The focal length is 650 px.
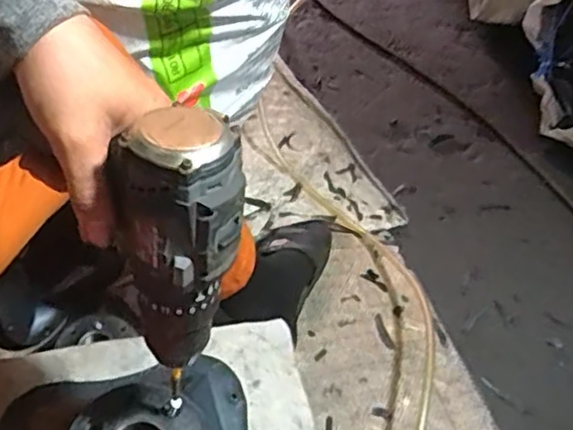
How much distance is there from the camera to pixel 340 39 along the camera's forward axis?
1.326 m

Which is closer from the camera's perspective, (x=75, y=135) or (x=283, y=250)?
(x=75, y=135)

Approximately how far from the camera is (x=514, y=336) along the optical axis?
934 mm

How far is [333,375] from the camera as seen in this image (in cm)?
84.2

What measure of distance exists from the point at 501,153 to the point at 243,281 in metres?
0.646

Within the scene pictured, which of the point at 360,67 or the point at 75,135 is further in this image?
the point at 360,67

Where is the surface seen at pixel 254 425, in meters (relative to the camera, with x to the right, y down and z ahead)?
(-0.027, 0.159, 0.522)

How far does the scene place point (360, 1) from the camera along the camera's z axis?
1.380 metres

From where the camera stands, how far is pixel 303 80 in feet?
4.001

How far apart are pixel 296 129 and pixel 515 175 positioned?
37.6 cm

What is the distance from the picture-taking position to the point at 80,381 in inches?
20.27

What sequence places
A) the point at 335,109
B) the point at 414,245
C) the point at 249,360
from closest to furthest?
the point at 249,360 → the point at 414,245 → the point at 335,109

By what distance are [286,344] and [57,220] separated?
0.414 m

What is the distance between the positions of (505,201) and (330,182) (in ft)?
0.924

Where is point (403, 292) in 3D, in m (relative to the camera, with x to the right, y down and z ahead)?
(0.156, 0.102, 0.924)

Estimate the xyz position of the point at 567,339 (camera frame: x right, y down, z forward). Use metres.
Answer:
(0.373, 0.162, 0.936)

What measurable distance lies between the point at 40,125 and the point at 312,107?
867 millimetres

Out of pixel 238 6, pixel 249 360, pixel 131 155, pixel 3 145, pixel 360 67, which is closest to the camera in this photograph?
pixel 131 155

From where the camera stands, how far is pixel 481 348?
913mm

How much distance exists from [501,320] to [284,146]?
41.5cm

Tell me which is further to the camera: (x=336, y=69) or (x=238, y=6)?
(x=336, y=69)

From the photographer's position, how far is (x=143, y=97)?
0.327m

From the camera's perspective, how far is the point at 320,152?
1.093 m
